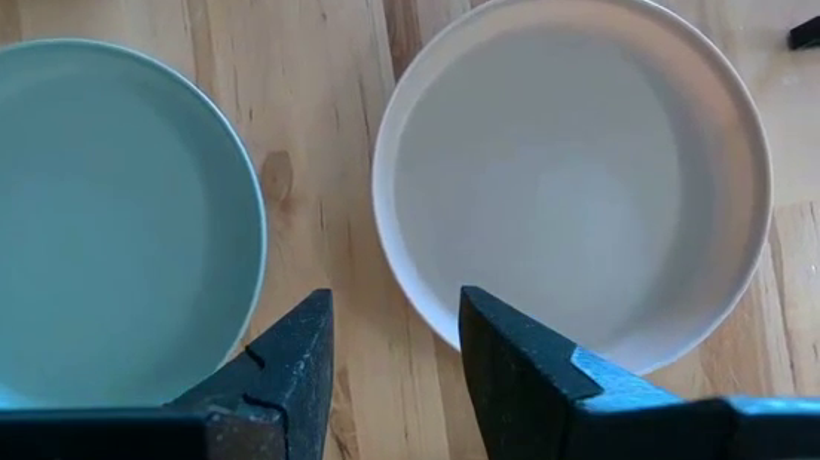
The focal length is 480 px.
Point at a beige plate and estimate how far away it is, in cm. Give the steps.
Pixel: (575, 166)
Edge pixels: (376, 145), (771, 201)
Size in pixels = √((771 - 376)² + (201 - 145)²) = 399 px
Physical size ≈ 19.6 cm
Distance = focal length · physical size / size in pixels = 480 · 19.6 / 399 = 23.6 cm
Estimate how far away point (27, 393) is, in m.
0.231
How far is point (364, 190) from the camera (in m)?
0.240
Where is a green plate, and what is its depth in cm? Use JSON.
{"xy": [64, 226], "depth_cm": 23.5}
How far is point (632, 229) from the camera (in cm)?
24.1
